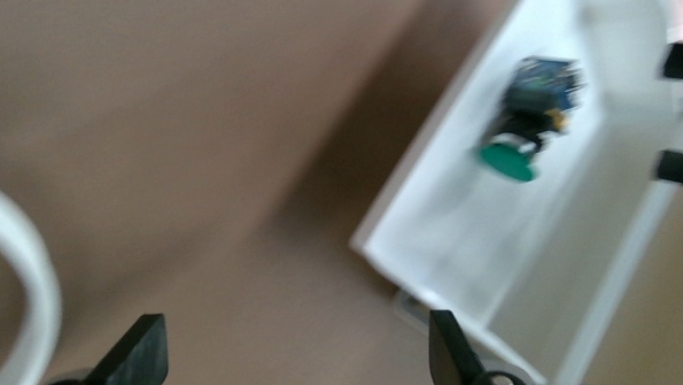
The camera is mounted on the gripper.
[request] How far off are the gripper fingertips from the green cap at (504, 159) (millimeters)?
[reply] 182 mm
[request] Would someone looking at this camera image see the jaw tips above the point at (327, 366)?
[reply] yes
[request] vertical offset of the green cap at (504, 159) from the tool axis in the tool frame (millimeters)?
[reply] 48 mm up
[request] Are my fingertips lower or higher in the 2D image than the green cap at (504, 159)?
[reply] lower
